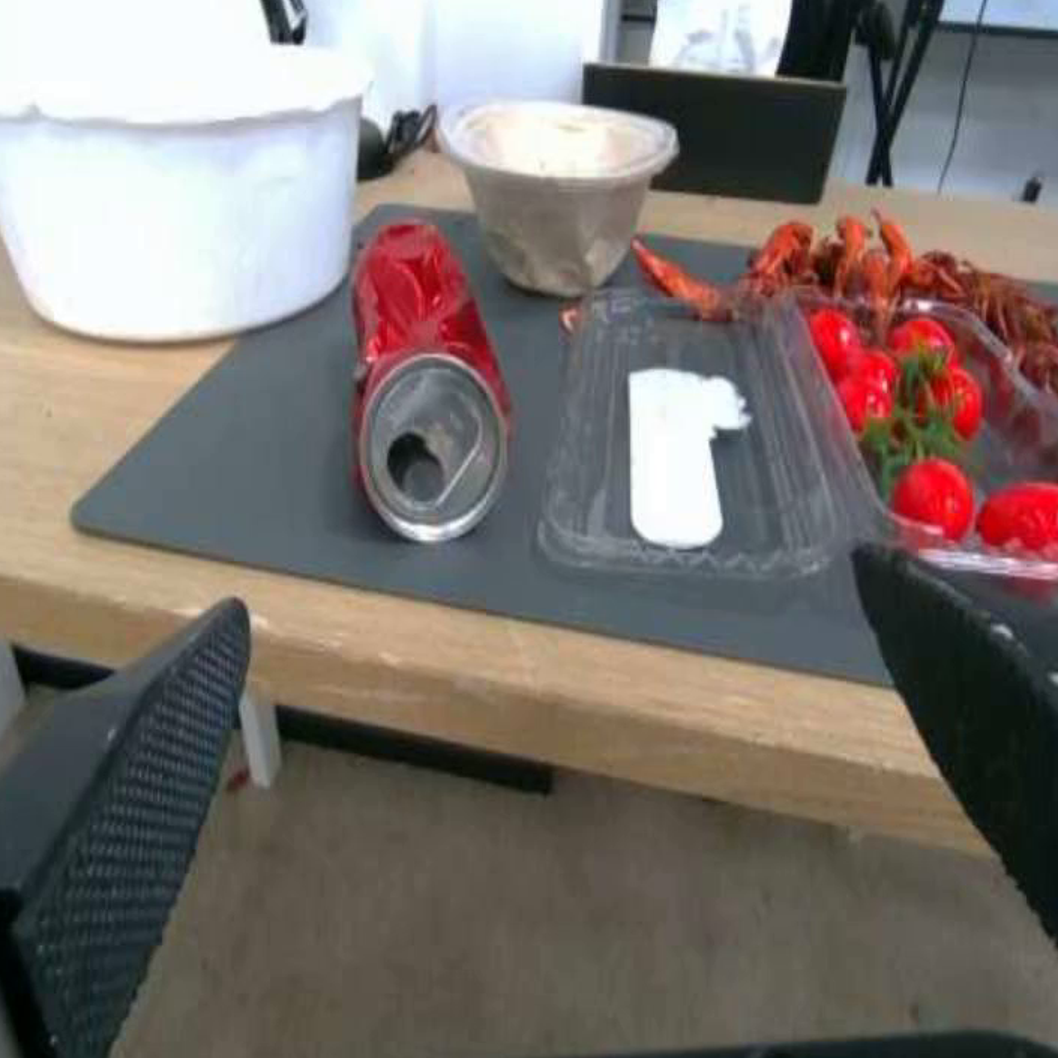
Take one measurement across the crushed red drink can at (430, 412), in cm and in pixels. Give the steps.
Real size: about 13.0 cm
Edge pixels: (430, 224), (430, 541)
Size in the image = 541 - 224 = 317 px
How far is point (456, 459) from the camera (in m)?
0.265
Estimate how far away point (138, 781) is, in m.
0.088
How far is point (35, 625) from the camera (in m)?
0.262
